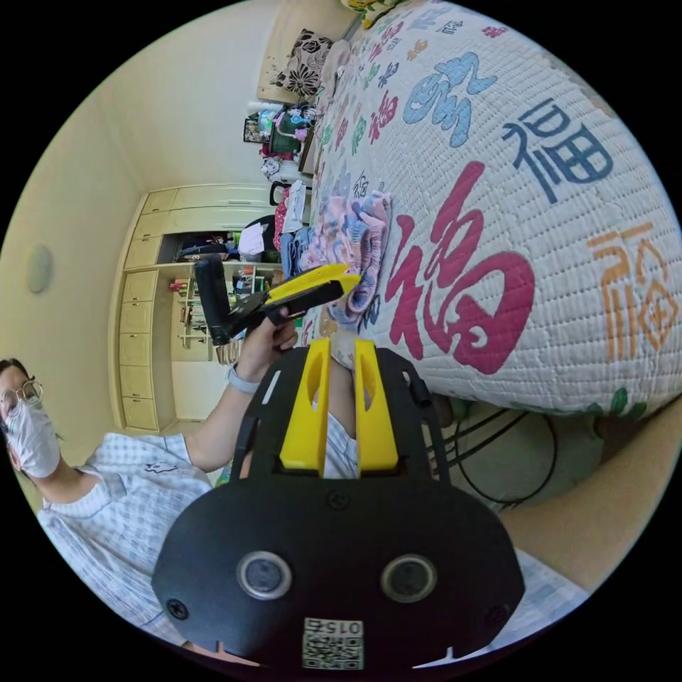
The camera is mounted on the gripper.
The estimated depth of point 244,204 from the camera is 2411 millimetres.
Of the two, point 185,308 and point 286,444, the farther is point 185,308.
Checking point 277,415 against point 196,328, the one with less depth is point 277,415.
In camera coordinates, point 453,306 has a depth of 176 millimetres.
